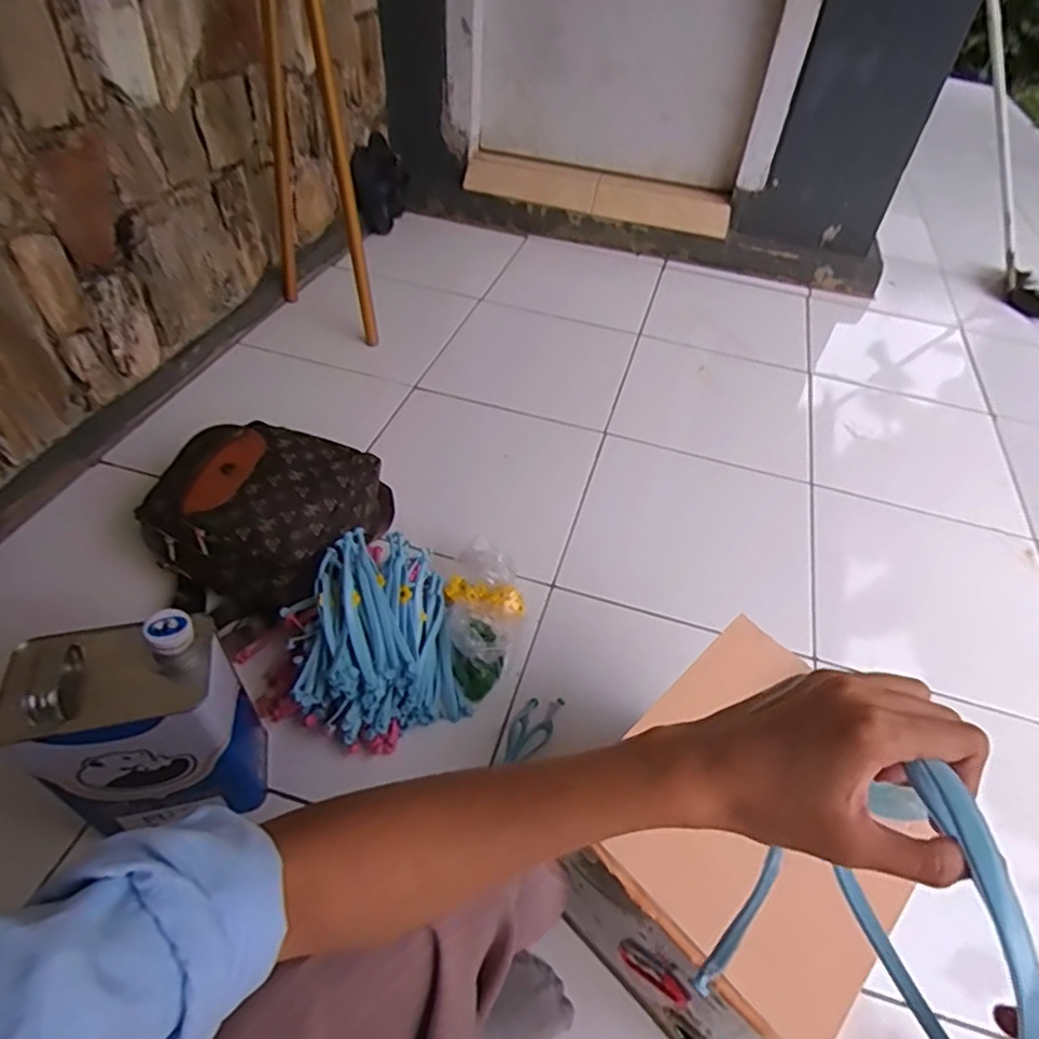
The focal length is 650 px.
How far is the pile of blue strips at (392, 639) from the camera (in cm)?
82.4
